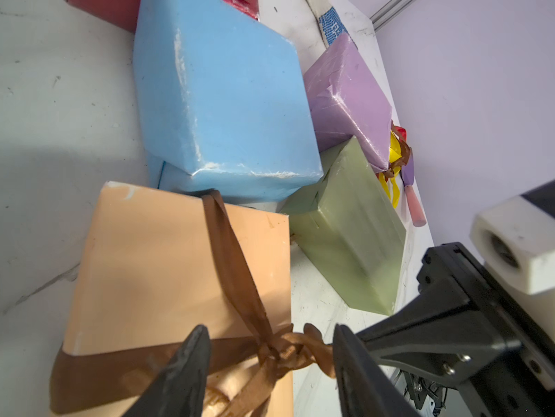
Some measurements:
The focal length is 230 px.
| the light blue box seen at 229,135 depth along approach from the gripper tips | 9.6 centimetres |
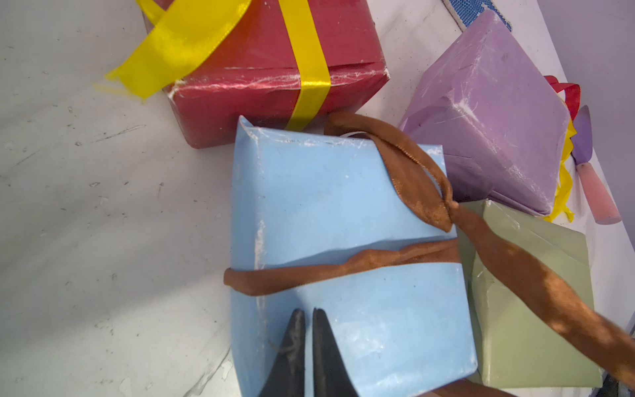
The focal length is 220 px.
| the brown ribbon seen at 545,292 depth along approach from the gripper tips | 0.8 centimetres |
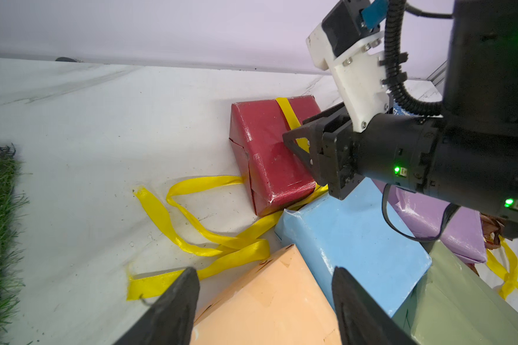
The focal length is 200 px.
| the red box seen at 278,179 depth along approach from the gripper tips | 13.8 centimetres |
